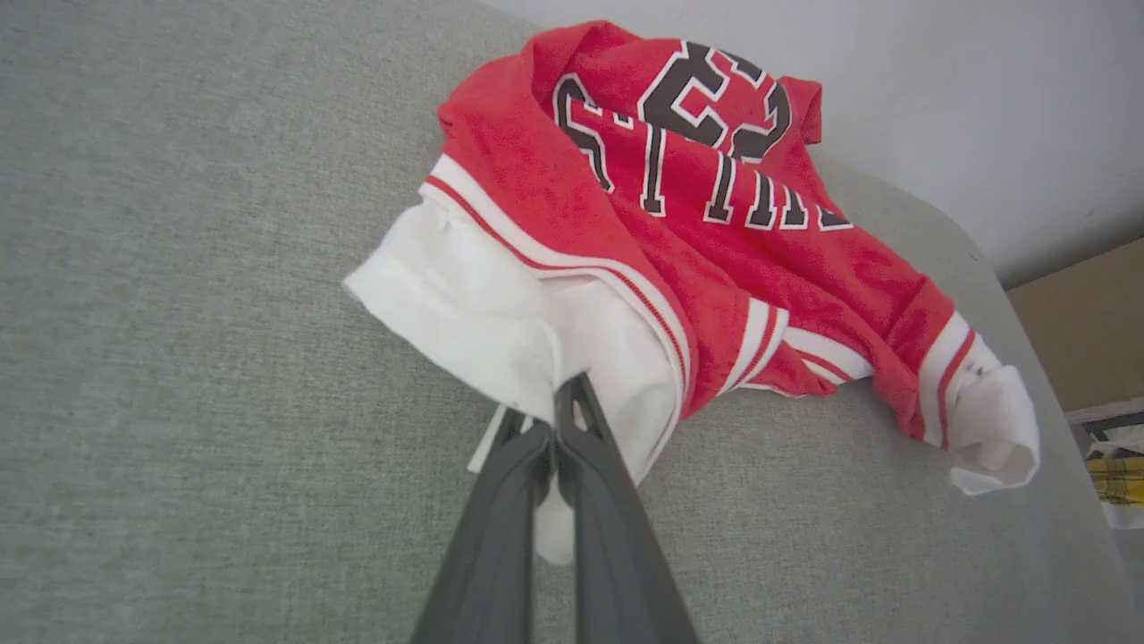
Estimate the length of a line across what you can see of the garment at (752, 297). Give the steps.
Physical size ≈ 27.2 cm
Edge pixels: (439, 115), (1037, 463)
Size in pixels = √((1037 − 439)² + (463 − 115)²) = 692 px
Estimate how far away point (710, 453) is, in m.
0.178
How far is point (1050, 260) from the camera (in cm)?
82.4
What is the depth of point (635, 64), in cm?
20.1
